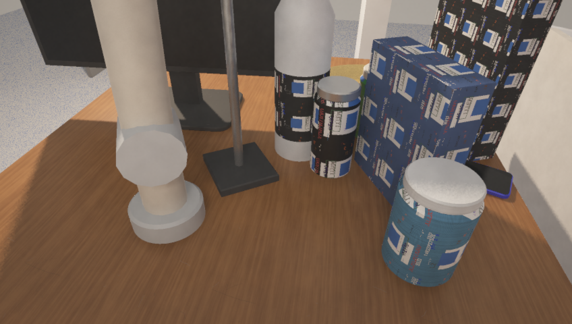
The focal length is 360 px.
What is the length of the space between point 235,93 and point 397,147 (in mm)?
237

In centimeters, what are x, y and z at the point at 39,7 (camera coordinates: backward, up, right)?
(-65.8, 28.5, -45.6)

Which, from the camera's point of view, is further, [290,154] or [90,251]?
[290,154]

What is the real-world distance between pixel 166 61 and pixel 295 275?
49.4 centimetres

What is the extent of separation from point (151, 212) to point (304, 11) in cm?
33.2

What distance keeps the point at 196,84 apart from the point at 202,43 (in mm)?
93

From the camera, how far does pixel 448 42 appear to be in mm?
626

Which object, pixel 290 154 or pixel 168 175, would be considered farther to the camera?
pixel 290 154

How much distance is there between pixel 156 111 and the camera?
14.94 inches

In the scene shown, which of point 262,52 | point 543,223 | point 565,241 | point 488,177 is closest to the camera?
point 488,177

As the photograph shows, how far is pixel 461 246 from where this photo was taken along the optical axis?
37.7cm

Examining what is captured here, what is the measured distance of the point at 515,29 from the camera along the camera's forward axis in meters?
0.492

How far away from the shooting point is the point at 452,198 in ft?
1.145

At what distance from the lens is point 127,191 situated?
54.7cm

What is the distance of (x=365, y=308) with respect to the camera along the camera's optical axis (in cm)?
39.6

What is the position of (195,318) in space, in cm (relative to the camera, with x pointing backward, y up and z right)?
(-38.4, -16.9, -9.8)

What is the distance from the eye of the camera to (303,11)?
0.476 metres
